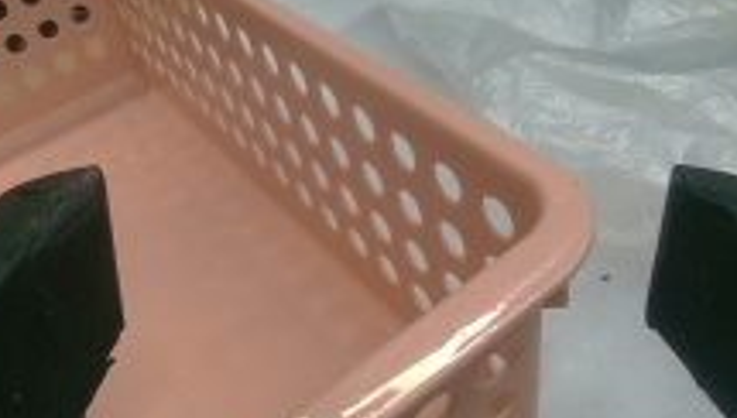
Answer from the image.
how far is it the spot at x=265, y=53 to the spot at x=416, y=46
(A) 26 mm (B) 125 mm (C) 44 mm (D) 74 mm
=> (B)
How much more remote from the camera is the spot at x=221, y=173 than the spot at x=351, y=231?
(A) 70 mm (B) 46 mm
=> (A)
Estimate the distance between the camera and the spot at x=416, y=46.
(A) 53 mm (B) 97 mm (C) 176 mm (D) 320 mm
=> (D)
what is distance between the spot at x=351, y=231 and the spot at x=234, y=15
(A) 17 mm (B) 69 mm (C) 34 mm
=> (B)
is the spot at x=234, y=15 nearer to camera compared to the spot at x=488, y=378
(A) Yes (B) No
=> (B)
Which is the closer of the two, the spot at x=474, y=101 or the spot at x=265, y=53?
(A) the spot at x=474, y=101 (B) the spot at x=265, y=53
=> (B)
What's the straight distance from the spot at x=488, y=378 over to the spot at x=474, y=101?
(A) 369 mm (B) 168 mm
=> (B)
